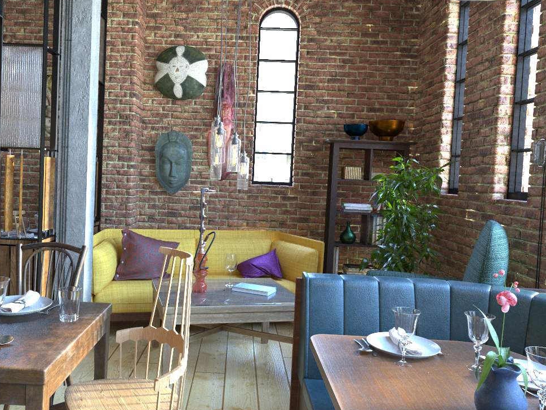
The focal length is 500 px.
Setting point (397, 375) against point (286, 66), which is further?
point (286, 66)

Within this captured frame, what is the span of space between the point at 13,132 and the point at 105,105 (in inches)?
57.5

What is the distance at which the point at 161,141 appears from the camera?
188 inches

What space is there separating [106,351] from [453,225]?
9.51 ft

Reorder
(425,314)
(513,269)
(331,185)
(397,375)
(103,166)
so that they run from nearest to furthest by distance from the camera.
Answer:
(397,375) → (425,314) → (513,269) → (103,166) → (331,185)

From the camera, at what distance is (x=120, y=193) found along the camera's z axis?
452 centimetres

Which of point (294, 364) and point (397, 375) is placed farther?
point (294, 364)

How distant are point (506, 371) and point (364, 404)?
0.38 meters

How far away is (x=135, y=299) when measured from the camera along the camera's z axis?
381 centimetres

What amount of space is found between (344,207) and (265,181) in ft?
2.84

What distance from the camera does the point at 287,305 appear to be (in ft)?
10.5

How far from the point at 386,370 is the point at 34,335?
121cm

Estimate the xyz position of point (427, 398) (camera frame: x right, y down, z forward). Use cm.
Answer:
(46, 58, 155)

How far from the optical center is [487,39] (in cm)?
359

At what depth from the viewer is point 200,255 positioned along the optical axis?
3.30m

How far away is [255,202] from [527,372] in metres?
3.42

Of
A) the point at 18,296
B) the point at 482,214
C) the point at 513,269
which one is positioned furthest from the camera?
the point at 482,214

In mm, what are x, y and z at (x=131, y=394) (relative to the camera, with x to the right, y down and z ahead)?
(-547, 732, 1891)

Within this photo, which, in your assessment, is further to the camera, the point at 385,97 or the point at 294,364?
the point at 385,97

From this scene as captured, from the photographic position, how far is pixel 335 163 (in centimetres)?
464

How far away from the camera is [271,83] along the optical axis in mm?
5031

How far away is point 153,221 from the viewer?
4.91 meters

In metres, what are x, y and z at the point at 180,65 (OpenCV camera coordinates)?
(-0.89, -1.35, 4.69)
